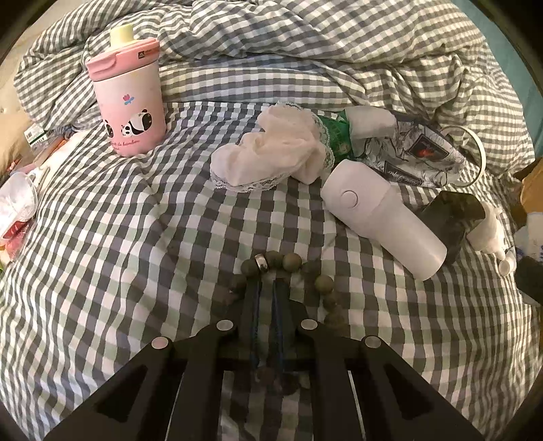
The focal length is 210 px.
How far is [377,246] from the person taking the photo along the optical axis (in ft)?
0.429

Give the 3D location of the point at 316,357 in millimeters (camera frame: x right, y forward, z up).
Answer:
(18, 61, -43)

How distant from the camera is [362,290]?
0.368 feet

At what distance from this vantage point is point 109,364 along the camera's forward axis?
0.077 metres

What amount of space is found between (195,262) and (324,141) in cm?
13.3

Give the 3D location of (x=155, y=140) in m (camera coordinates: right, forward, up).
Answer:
(-0.130, 0.210, 0.110)

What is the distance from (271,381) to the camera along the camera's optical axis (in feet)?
0.279

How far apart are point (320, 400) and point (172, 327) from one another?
8.3cm

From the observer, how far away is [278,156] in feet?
0.449

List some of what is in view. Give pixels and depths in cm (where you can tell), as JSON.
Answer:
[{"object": "lace cloth", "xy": [272, 156]}, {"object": "white bottle", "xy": [384, 217], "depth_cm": 11.3}, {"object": "pink panda cup", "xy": [127, 98], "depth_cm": 14.7}]

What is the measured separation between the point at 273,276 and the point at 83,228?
6.32 inches

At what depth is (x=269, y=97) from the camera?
0.774 feet

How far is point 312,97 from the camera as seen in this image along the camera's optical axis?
0.772 feet

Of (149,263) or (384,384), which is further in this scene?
(149,263)

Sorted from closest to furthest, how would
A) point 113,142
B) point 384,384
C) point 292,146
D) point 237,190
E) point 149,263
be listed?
point 384,384 < point 149,263 < point 292,146 < point 237,190 < point 113,142

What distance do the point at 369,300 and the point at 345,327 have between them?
0.023 meters

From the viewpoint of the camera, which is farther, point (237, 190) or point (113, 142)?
point (113, 142)

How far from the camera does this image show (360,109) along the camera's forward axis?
0.143m
